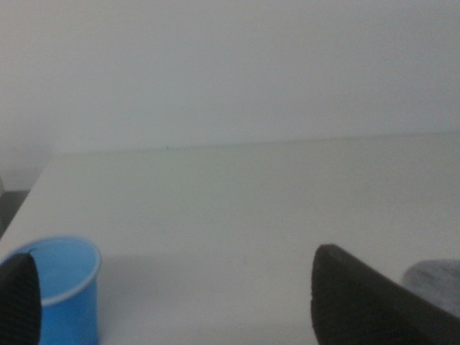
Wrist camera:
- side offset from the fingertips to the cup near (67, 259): 7 cm left
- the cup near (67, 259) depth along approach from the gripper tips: 18 cm
